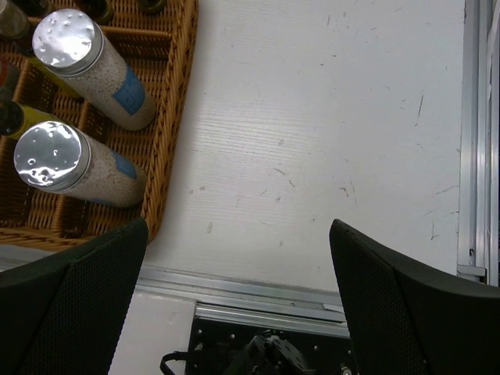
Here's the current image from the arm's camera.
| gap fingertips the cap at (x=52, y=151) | 0.182 m |
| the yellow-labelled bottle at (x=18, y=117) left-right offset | left 0.225 m |
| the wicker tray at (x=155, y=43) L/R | left |
